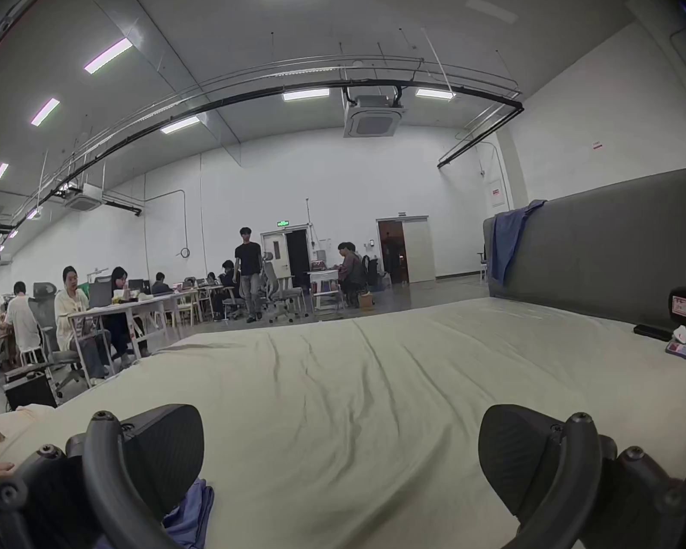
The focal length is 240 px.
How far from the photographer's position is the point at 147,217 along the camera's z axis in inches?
263.88

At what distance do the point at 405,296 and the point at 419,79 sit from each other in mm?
4955

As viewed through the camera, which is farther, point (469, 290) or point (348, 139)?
point (348, 139)

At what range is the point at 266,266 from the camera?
4077 millimetres

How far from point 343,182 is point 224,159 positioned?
13.141 feet

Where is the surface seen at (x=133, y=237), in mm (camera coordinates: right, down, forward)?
(-7516, -1450, 6661)

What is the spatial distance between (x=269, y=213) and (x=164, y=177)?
4.37 m

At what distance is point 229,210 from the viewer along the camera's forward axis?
6.95 meters

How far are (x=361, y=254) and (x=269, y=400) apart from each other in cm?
683.3

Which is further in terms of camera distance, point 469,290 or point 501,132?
point 501,132

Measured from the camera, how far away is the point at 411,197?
7.30m

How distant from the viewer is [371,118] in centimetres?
371.2

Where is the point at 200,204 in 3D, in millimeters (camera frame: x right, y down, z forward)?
(-4579, -2306, 6861)

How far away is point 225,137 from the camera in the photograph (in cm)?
568.2

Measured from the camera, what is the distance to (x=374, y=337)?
972mm

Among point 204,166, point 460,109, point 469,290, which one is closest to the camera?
point 469,290

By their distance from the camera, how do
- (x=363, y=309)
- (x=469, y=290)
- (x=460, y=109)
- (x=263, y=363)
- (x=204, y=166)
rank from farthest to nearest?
1. (x=204, y=166)
2. (x=460, y=109)
3. (x=469, y=290)
4. (x=363, y=309)
5. (x=263, y=363)

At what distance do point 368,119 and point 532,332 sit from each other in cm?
422.7

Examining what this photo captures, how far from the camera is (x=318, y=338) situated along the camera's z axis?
104.4 cm

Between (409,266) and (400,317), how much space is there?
251.92 inches

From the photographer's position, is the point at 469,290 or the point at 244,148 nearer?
the point at 469,290

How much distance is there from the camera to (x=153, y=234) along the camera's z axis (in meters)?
6.74

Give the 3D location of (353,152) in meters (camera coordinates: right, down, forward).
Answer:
(0.334, -3.849, 7.144)
